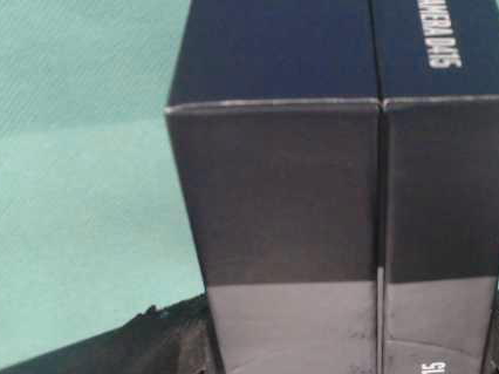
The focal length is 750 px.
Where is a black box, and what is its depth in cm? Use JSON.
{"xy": [272, 111], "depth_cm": 10.3}
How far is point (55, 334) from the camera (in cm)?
26.7
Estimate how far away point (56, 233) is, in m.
0.245
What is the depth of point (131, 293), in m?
0.261
